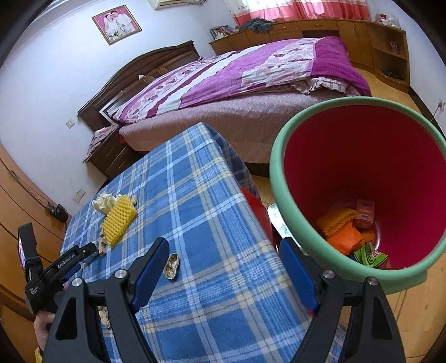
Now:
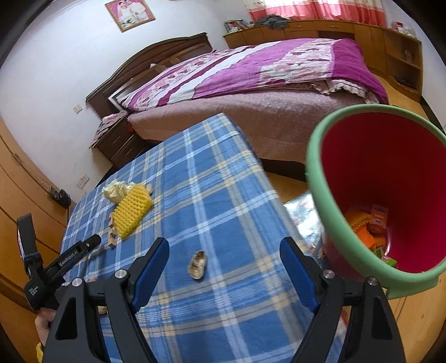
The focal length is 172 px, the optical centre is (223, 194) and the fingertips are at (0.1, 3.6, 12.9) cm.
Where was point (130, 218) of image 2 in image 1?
[117, 227]
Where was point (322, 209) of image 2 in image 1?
[282, 209]
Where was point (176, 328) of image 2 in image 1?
[155, 325]
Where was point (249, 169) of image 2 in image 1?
[220, 175]
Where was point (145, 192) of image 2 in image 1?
[129, 203]
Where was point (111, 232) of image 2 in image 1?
[102, 241]
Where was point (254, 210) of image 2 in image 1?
[222, 214]
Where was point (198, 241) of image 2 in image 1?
[173, 245]
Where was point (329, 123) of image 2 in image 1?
[297, 120]
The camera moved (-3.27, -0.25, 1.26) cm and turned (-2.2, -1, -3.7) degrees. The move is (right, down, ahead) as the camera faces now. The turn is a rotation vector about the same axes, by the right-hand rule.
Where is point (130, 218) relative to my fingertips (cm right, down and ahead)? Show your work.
Match in image 1: (117, 227)
Lens distortion: too large to triangulate
Depth: about 23.6 cm
Right of the camera: about -14.4 cm
Down from the camera: about 3.8 cm
Offset = (right, down, depth) - fingertips = (-14.4, 3.8, 23.6) - (0.1, 3.6, 12.9) = (-14.5, 0.2, 10.7) cm
Is that point where the fingertips would close? no
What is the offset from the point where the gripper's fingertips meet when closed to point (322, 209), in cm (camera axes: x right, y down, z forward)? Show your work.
Match in image 1: (282, 209)
Lens distortion: too large to triangulate
Depth: about 12.9 cm
Right of the camera: about 8.5 cm
Down from the camera: about 1.3 cm
Offset = (right, down, depth) - fingertips = (8.5, 1.3, 12.9) - (0.1, 3.6, 12.9) = (8.4, -2.3, 0.0) cm
Is that point where the fingertips would close? no
